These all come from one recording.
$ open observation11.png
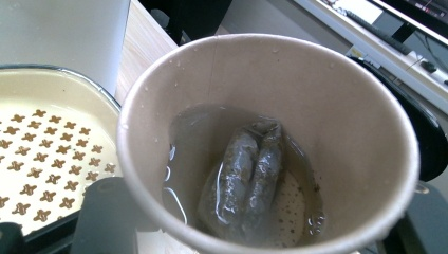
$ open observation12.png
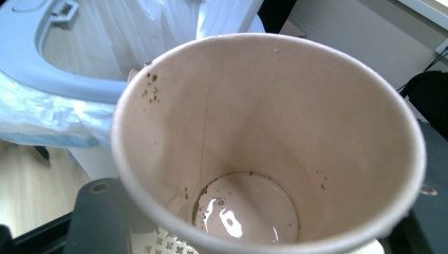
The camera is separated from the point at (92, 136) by 17.4 centimeters.
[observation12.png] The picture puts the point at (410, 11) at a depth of 110.2 centimeters.
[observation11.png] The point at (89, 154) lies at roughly 16.1 centimeters from the camera.
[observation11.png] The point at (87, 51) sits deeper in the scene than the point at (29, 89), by 4.8 centimeters.
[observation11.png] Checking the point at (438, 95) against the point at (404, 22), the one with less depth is the point at (438, 95).
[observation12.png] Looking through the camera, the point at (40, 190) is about 33.1 centimeters away.
